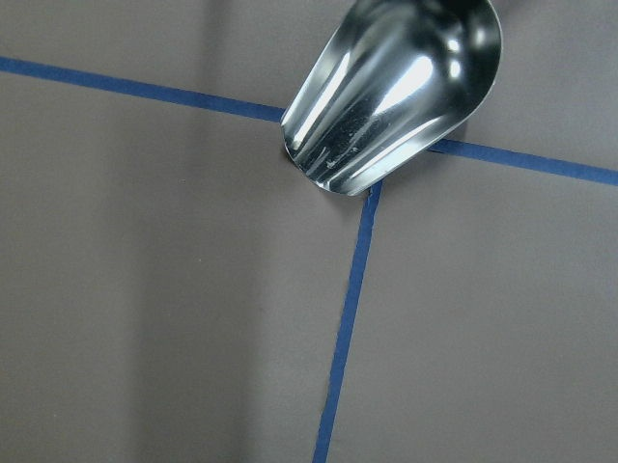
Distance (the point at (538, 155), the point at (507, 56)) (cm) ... 7
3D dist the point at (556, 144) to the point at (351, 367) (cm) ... 22
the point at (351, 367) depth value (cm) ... 33
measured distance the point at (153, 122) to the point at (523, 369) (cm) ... 32
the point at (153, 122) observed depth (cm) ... 32
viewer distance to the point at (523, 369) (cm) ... 33
